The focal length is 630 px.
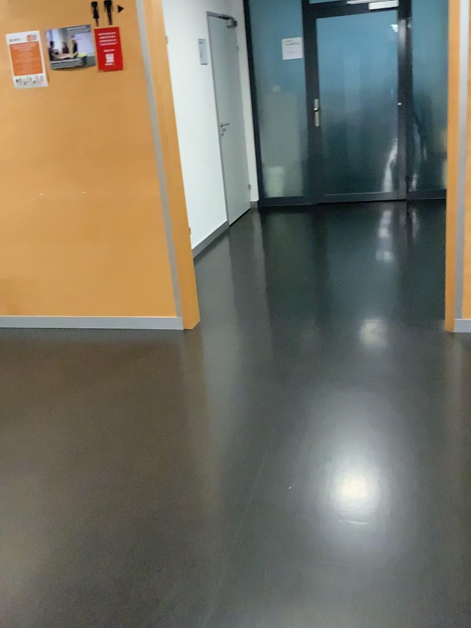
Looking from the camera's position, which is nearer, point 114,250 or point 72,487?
point 72,487

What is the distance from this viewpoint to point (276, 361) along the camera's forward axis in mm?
3327

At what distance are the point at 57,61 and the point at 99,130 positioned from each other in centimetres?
43

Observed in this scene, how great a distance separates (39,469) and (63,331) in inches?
61.3

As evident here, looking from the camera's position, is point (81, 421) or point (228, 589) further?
point (81, 421)

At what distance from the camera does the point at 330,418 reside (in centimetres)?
273

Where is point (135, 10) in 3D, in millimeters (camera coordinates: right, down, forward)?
(-529, -1597, 3276)

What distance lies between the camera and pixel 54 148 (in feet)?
12.1

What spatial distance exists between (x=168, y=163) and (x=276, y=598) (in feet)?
8.12

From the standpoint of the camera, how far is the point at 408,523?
2059 mm

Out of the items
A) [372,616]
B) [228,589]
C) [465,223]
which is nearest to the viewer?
[372,616]

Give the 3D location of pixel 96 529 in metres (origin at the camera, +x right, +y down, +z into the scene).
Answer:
(-0.47, 0.72, 2.20)

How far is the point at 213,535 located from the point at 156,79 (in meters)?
2.41

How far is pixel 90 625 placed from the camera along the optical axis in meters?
1.81

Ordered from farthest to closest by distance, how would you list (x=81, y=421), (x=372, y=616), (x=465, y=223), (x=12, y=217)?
1. (x=12, y=217)
2. (x=465, y=223)
3. (x=81, y=421)
4. (x=372, y=616)

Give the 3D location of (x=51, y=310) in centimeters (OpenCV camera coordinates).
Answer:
(-118, -2, 410)

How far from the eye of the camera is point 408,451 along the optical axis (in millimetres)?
2435

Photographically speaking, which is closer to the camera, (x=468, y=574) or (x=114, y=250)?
(x=468, y=574)

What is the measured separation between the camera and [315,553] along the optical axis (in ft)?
6.49

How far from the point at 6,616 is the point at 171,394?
4.41ft

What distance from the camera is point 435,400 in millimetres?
2785

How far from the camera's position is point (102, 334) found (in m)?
3.92

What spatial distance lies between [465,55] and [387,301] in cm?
156
